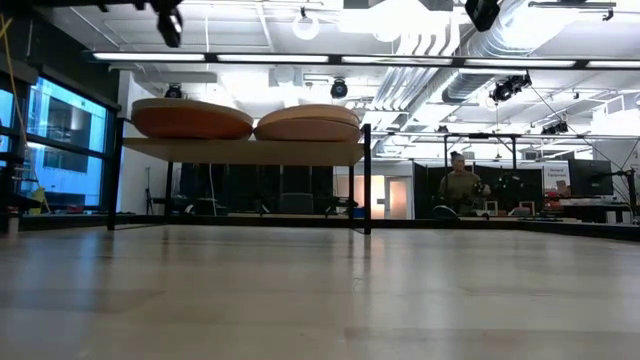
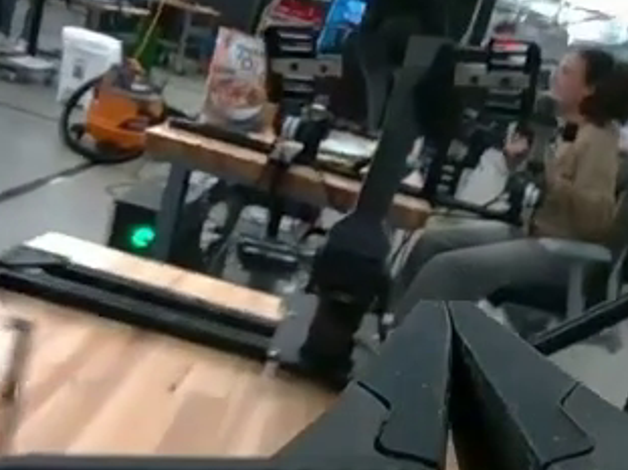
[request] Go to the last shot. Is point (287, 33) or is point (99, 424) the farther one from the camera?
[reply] point (99, 424)
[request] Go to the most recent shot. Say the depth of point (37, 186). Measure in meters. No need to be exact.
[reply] 3.8
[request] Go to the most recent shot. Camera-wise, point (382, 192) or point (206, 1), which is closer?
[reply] point (382, 192)
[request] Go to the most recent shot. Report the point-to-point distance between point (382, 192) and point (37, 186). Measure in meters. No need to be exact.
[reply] 3.5
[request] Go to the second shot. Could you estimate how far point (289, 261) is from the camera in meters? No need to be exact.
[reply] 2.8
